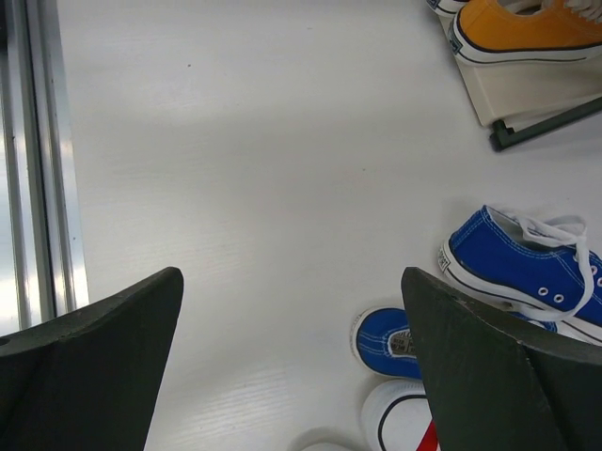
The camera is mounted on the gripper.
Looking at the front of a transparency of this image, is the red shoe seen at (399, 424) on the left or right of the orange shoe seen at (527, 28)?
left
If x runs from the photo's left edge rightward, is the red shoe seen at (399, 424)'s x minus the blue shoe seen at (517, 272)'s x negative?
yes
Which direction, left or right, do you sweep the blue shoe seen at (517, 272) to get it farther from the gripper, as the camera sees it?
right
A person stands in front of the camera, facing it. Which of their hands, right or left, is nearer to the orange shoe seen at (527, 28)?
left
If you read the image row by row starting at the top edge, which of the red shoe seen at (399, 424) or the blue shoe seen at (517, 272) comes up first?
the blue shoe
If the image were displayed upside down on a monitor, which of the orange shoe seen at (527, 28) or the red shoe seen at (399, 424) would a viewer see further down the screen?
the orange shoe
